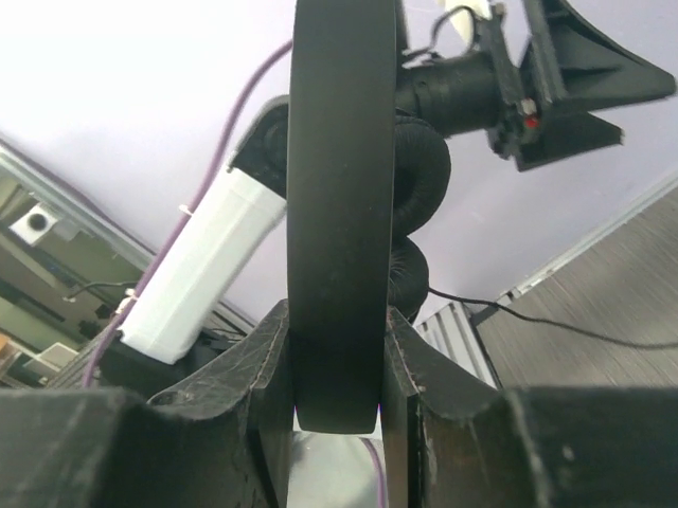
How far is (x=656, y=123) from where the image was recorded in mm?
652

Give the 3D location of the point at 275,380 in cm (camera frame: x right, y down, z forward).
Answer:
(-1.2, 2.5, 8.9)

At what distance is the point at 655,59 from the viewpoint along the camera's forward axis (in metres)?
0.610

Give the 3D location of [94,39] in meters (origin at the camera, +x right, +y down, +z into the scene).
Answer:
(-0.304, -0.267, 0.574)

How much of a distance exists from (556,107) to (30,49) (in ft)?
2.042

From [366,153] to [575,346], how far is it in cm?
56.4

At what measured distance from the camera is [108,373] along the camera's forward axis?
1.235ft

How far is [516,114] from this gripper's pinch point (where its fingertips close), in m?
0.225

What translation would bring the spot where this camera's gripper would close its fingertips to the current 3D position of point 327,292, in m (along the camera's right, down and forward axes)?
(-0.002, -0.011, -0.040)

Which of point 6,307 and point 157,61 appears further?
point 6,307

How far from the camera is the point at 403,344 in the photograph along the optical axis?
0.105 meters

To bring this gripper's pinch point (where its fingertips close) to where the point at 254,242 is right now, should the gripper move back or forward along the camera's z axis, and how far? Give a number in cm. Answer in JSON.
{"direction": "forward", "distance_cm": 21.7}

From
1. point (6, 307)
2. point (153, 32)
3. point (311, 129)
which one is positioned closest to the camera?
point (311, 129)

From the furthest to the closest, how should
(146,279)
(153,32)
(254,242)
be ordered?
(153,32) > (146,279) > (254,242)

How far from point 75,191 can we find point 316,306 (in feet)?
2.239

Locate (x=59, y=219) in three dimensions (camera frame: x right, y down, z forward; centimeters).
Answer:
(-40.7, -5.0, 67.2)

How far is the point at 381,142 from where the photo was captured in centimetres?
10.1

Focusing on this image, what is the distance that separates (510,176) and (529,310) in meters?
0.203

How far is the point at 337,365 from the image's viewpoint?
4.49 inches

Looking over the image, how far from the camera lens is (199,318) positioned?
39.0cm

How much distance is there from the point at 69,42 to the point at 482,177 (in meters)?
0.584

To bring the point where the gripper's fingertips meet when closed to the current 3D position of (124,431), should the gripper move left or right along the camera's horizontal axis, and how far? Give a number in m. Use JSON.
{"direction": "left", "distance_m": 0.016}

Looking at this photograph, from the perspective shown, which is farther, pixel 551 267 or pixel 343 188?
pixel 551 267

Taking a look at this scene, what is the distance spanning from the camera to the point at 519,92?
30.3 centimetres

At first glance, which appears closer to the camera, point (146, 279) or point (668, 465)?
point (668, 465)

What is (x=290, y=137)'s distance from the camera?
0.334 ft

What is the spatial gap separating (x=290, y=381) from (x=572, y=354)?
553 millimetres
